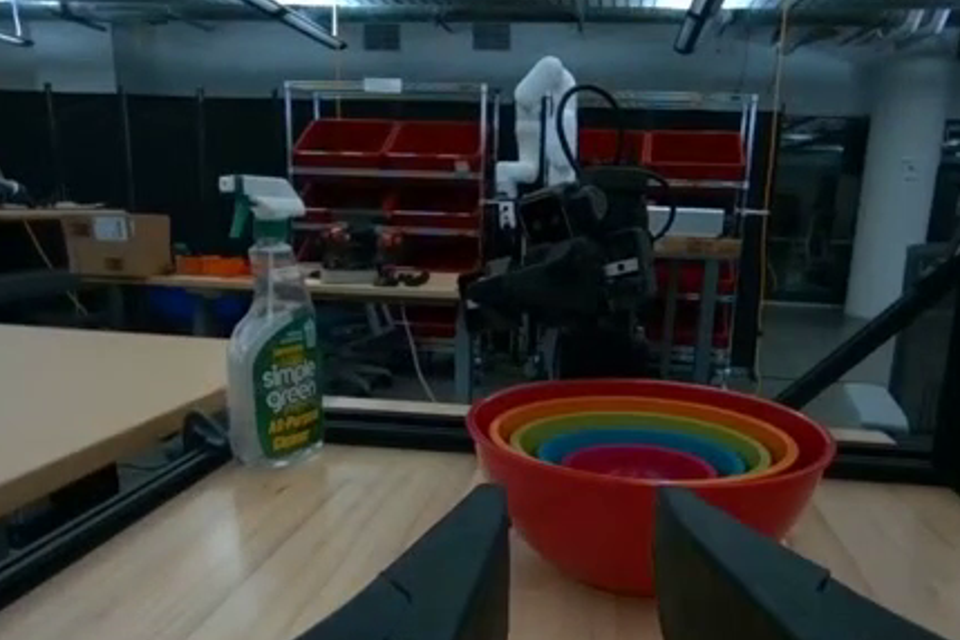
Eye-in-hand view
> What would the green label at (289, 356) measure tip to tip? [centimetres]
around 12.4 centimetres
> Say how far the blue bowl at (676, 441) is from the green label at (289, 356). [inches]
around 14.9 inches
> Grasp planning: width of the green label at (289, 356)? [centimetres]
around 6.2 centimetres
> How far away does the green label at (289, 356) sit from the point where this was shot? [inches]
around 27.7 inches
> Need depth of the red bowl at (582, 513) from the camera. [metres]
around 0.446 metres
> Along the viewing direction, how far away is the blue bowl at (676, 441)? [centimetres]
around 59.6 centimetres
